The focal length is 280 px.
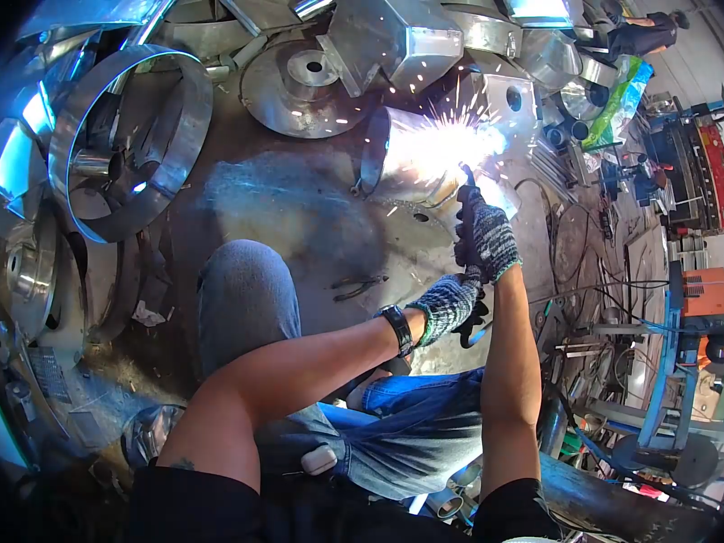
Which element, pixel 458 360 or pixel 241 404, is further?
pixel 458 360

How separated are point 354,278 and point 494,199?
443 mm

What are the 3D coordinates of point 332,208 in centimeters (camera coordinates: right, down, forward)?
(-8.6, -18.0, 78.6)

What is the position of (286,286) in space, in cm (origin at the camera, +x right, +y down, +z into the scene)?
(-9.0, 1.8, 32.5)

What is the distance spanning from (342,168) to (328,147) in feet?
0.262

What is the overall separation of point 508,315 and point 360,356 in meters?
0.222

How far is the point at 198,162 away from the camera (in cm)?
66.7

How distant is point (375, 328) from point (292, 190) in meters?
0.562

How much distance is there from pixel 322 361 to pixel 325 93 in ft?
2.691

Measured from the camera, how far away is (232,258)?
29.5 centimetres

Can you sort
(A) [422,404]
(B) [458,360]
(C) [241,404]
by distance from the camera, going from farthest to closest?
(B) [458,360] > (A) [422,404] > (C) [241,404]

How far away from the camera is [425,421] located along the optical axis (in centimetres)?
45.0

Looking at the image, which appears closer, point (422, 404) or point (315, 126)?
point (422, 404)

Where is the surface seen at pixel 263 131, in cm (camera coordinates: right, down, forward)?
(-30.1, -41.7, 72.0)

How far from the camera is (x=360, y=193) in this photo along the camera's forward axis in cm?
80.3

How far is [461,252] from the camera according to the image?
16.99 inches

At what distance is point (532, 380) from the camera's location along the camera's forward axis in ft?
1.057

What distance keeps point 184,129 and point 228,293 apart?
656 mm

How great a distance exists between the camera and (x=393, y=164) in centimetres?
50.9

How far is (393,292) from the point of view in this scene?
0.835 meters

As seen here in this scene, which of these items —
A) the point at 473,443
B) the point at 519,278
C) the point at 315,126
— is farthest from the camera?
the point at 315,126

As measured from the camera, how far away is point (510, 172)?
102.8 cm

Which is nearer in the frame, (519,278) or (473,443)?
(519,278)
